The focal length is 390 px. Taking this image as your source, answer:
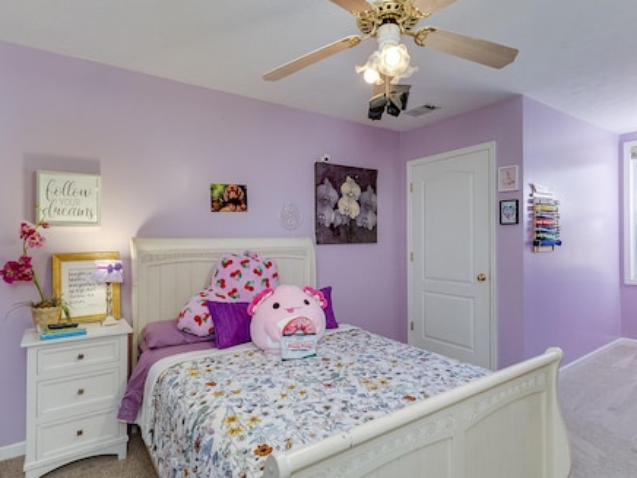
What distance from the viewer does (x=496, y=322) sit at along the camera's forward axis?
3.24 metres

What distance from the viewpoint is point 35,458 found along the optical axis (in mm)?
2183

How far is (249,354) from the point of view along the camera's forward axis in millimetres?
2281

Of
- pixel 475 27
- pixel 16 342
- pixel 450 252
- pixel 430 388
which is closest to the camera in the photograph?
pixel 430 388

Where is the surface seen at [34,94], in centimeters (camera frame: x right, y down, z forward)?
(-172, -88, 255)

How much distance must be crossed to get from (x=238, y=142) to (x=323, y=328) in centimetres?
167

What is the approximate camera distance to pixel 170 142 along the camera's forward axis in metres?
2.96

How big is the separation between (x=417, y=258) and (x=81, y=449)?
3.10 m

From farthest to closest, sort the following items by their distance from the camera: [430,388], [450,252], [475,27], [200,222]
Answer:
[450,252] > [200,222] > [475,27] > [430,388]

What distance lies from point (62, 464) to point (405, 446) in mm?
2058

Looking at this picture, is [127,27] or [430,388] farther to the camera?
[127,27]

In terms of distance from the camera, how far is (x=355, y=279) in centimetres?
389

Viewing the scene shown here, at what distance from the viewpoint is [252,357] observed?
87.7 inches

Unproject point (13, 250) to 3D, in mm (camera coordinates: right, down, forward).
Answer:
(-1804, 71, 2494)

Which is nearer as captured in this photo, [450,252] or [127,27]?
[127,27]

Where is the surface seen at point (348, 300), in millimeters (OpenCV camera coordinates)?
(312, 602, 3829)

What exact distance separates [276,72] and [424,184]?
248 cm

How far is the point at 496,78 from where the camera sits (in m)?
2.76

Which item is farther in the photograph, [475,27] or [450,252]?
[450,252]

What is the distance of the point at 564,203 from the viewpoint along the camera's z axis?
350 cm

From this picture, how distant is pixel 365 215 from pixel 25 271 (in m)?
2.71

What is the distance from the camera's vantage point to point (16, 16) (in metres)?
2.19

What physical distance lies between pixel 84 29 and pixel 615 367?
504 centimetres
